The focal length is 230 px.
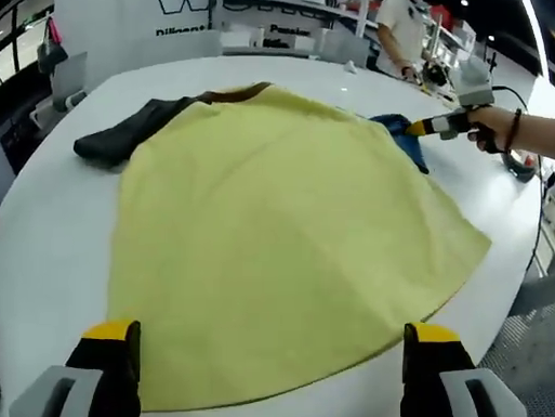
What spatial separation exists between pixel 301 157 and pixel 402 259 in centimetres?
14.5

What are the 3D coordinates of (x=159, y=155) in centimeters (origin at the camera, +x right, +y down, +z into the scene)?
(-12.6, -5.9, 21.9)

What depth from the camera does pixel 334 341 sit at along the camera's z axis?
0.11 meters

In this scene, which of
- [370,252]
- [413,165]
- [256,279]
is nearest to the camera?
[256,279]

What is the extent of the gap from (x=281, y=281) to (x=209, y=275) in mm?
46

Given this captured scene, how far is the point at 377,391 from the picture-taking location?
0.302 feet

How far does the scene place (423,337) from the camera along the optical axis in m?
0.08

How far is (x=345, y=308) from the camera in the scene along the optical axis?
0.422ft

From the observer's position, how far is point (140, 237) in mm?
147

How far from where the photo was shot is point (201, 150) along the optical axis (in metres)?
0.23

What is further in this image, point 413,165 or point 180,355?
point 413,165

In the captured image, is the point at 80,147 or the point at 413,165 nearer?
the point at 80,147

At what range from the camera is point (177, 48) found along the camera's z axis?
82.8 cm

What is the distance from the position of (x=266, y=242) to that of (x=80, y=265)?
0.487 feet

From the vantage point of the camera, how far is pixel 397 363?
0.344 feet

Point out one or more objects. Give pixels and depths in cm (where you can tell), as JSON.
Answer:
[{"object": "white round table", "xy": [44, 248]}, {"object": "yellow garment", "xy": [272, 216], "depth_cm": 17.7}, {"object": "blue sleeve", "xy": [396, 131], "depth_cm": 32.6}, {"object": "standing person", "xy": [401, 26]}, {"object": "dark sleeve", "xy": [126, 138], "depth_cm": 21.2}, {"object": "brown collar", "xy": [234, 94], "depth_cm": 34.0}]

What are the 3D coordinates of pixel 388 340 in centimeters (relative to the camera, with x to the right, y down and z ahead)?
(7.1, 8.0, 11.4)

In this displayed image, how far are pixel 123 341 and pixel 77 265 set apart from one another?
10.6cm
